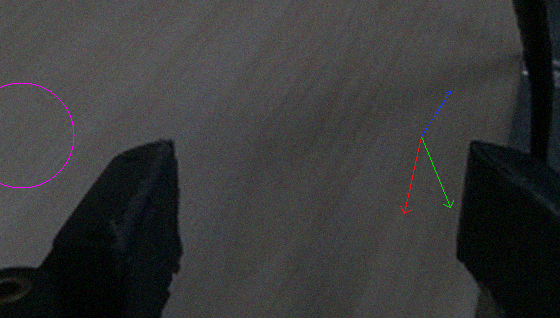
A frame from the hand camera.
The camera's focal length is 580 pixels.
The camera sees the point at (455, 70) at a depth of 245 mm.
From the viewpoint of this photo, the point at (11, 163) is 188 mm away.
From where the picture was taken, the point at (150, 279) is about 83 mm away.
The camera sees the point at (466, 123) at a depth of 225 mm.
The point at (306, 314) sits 168 mm from the camera.
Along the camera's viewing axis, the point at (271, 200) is 191 mm out.
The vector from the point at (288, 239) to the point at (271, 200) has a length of 16 mm.
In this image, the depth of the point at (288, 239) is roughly 182 mm.
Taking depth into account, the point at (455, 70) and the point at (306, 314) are 132 mm apart.
